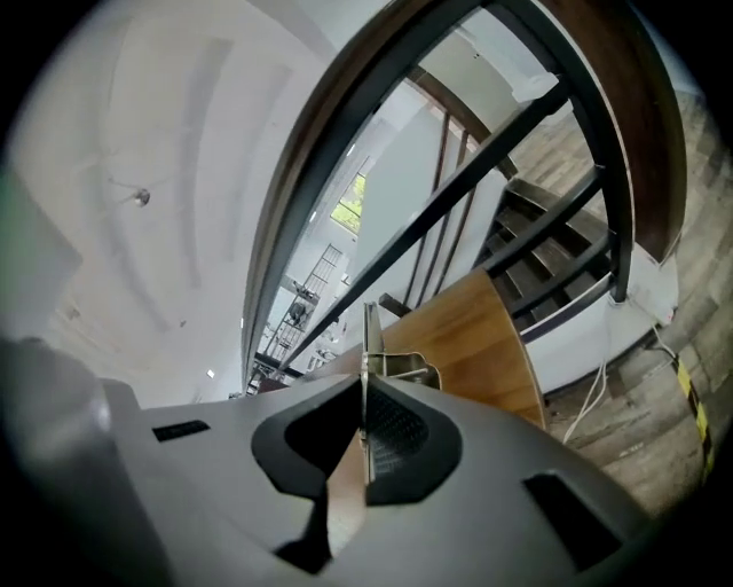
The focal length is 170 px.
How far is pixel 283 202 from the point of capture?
0.248 m

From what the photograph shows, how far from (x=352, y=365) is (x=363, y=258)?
77.25 inches

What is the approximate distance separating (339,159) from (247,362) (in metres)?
1.169

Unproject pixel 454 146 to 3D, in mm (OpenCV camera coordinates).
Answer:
(778, -1289, 1180)

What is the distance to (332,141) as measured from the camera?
18.9cm

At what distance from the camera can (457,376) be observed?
0.485 feet

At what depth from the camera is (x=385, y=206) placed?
1.725 meters

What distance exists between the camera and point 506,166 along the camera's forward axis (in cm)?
108.8

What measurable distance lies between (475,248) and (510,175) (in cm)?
84.1

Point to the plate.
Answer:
[369,334]

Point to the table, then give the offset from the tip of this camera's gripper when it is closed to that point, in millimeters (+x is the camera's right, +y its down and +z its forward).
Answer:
(481, 334), offset (119, -11, 42)

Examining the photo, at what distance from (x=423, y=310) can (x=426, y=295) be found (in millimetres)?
2205

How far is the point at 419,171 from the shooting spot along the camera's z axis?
140.6 cm

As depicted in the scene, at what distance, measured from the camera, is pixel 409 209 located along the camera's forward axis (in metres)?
1.683

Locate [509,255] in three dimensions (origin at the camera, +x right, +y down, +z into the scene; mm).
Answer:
(273, -68, 274)

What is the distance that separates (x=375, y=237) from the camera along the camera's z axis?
2.008 m

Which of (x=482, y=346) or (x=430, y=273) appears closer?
(x=482, y=346)

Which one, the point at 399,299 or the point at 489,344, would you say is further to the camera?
the point at 399,299

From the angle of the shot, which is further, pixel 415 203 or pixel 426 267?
pixel 426 267
